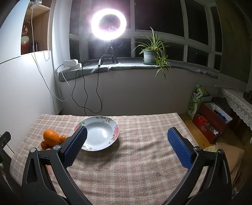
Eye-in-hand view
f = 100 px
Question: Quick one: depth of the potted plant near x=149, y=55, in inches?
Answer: 25.4

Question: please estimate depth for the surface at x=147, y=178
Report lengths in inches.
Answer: 7.7

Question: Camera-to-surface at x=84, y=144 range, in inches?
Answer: 11.2

